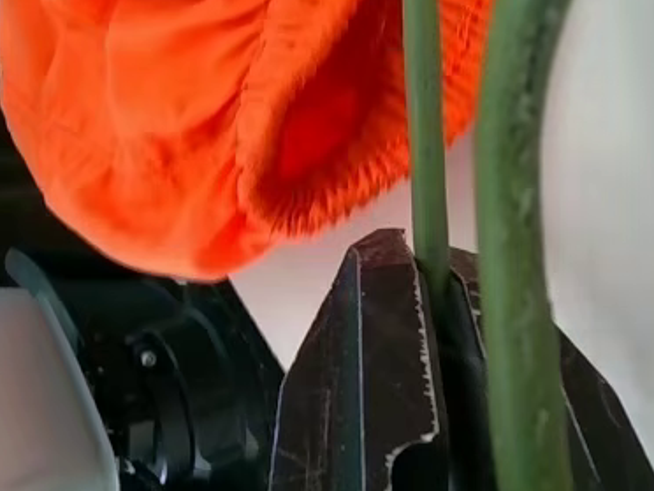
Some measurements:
<question>What distance separates point (97,359) from the camera? [cm]</question>
<answer>34.2</answer>
<question>Estimate the real-world distance between point (431,256) and point (428,76). [cm]</question>
<answer>2.2</answer>
<question>Is point (55,488) located more distant from the camera compared to point (431,256)?</question>
<answer>yes</answer>
<question>how far away is point (624,461) from the camera in this shot
[cm]</question>
<answer>6.1</answer>
<question>Which is further into the scene, point (424,358) or point (64,296)?</question>
<answer>point (64,296)</answer>
<question>what is distance of point (428,76) to the camera
[cm]</question>
<answer>8.3</answer>
